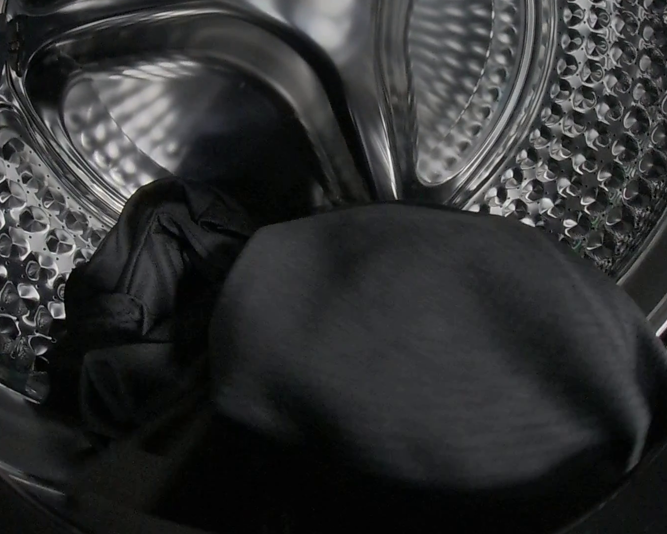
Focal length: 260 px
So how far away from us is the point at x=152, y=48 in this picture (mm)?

Somewhere near 112 mm.

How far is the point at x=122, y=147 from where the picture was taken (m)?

It's roughly 0.164 m from the lens.

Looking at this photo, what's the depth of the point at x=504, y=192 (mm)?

That's 231 mm.

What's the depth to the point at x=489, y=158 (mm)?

Estimated at 241 mm.

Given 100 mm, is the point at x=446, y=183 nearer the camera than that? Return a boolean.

False

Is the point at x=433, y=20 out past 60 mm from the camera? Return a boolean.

True

